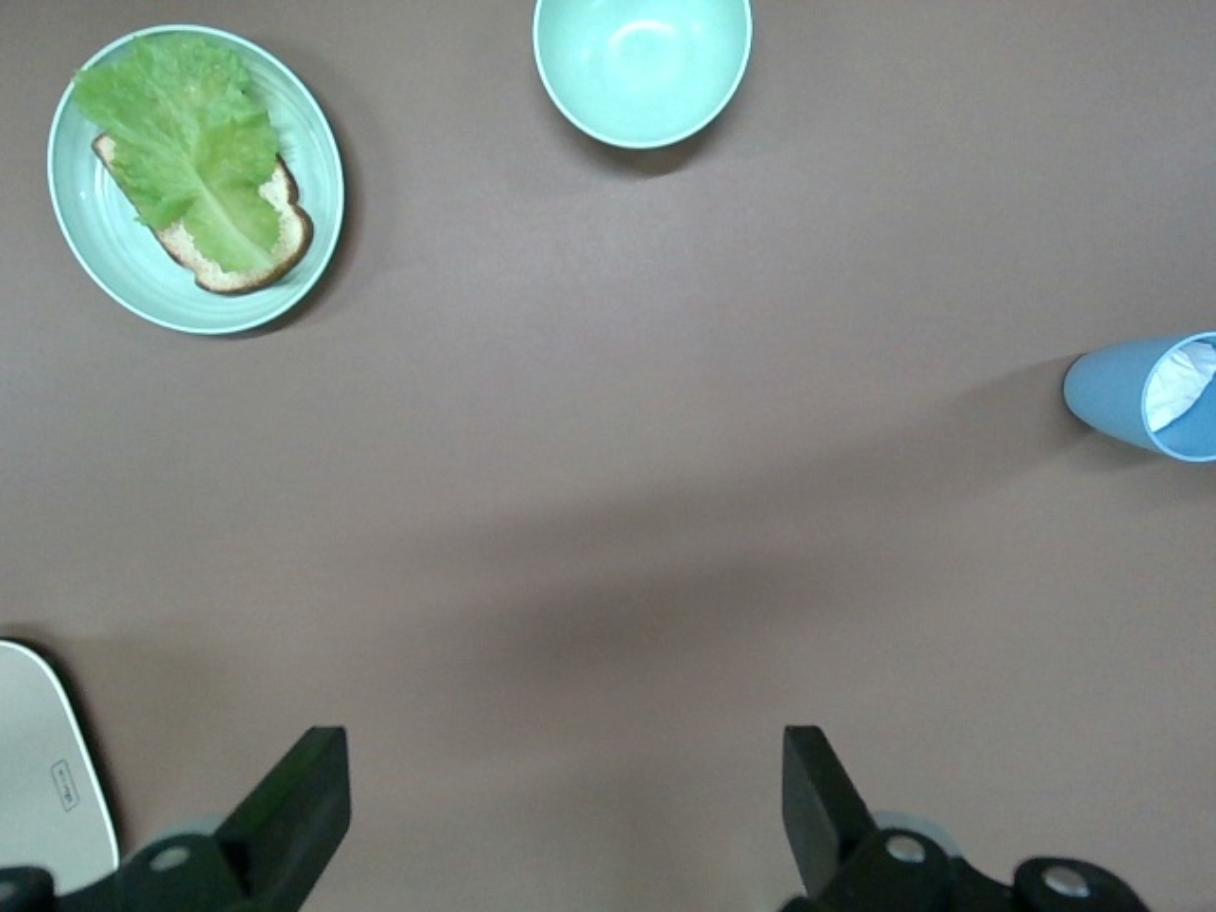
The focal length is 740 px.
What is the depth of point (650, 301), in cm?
52.8
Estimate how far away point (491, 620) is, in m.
0.571
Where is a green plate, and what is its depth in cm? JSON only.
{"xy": [111, 246], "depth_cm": 51.2}
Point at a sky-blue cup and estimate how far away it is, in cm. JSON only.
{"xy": [1108, 379], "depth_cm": 48.5}
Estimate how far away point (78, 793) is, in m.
0.566
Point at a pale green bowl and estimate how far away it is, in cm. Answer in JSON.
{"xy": [639, 71], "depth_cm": 49.1}
